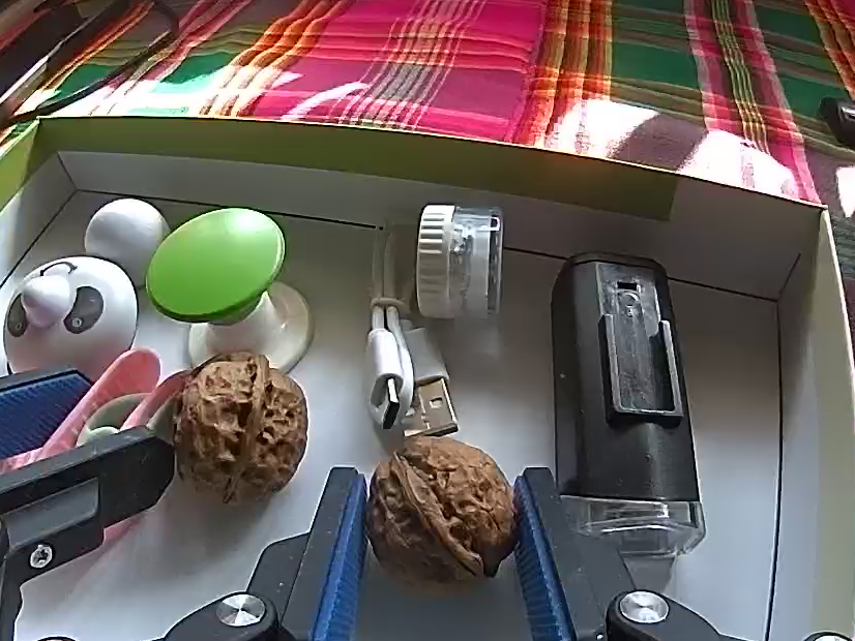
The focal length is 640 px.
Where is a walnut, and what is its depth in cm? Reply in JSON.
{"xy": [439, 514], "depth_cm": 10.5}
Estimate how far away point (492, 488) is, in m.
0.110
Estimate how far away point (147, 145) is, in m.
0.177
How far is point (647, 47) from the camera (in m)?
0.246
